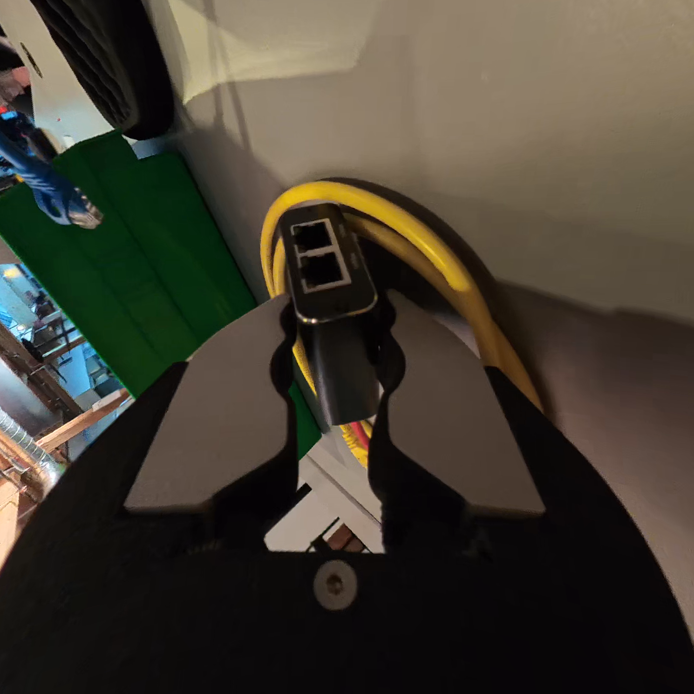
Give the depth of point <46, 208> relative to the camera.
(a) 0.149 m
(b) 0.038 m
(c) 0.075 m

a

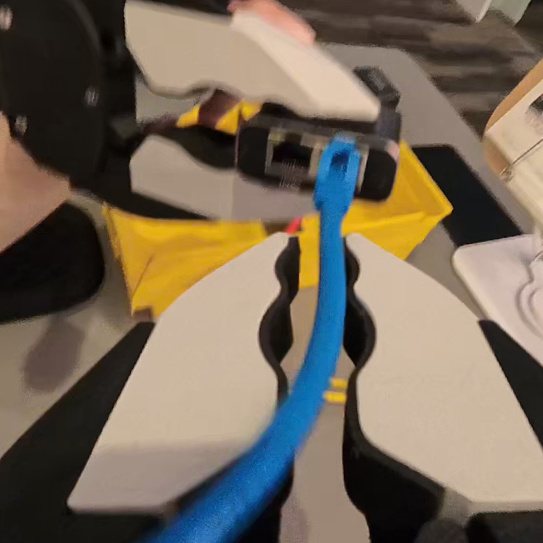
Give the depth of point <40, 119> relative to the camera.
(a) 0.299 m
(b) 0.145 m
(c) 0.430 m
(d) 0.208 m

d

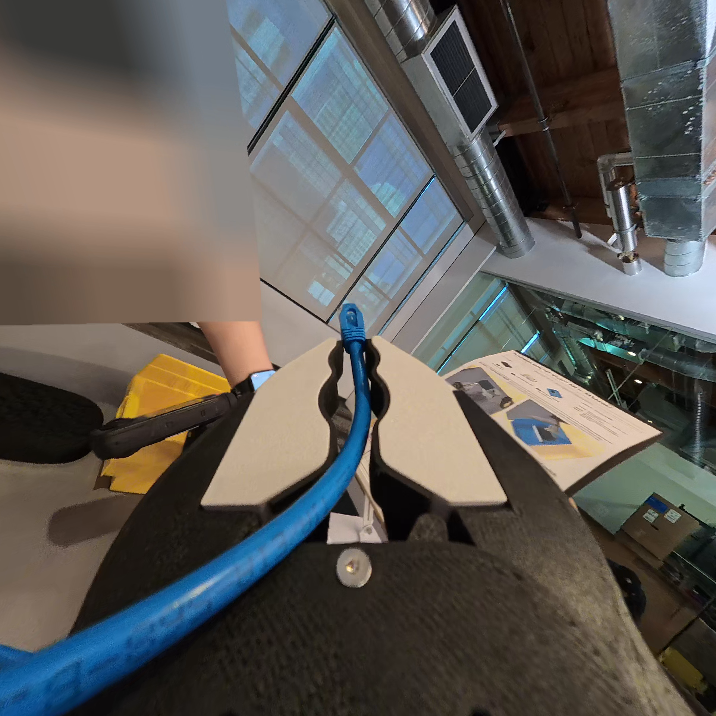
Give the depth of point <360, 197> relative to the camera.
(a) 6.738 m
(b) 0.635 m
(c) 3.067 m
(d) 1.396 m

c

